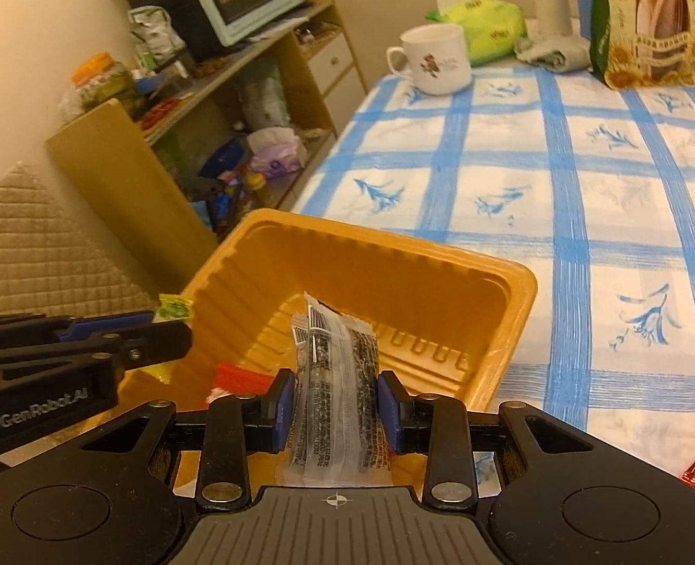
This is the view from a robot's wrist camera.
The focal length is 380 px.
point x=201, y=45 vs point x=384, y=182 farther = point x=201, y=45
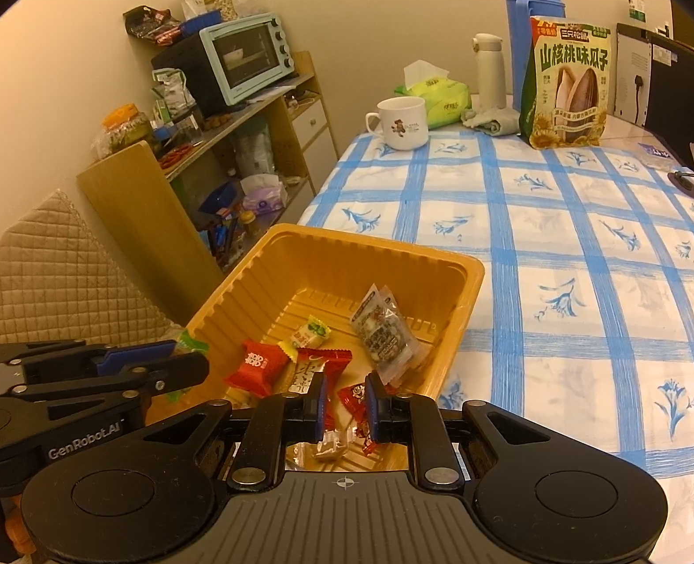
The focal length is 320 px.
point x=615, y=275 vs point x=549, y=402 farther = point x=615, y=275
